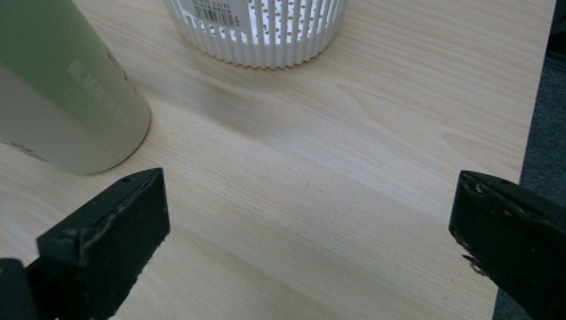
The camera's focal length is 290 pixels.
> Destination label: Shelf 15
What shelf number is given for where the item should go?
Shelf 15
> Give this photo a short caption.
Open gripper above a wood-grain table
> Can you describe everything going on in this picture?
A pale wood-grain tabletop holds a green and whitish rounded container on the left and a white plastic basket with a barcode label at the top. Two dark gripper fingers reach in from the left and right sides with nothing between them. A strip of dark floor shows past the table's right edge.
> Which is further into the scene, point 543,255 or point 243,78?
point 243,78
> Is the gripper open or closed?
The gripper is open.
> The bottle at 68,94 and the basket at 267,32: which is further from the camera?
basket
